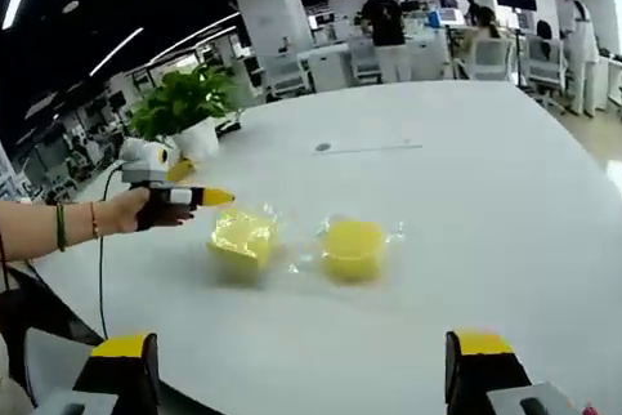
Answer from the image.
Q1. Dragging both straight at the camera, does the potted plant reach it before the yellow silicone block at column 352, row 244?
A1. No

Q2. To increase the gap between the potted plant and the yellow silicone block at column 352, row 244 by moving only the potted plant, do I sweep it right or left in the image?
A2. Left

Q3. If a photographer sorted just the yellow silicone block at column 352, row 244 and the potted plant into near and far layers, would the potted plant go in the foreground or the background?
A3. The background

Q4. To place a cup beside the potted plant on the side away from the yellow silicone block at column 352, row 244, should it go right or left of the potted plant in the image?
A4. Left

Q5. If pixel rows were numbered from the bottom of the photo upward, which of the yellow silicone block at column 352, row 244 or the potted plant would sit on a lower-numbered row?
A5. The yellow silicone block

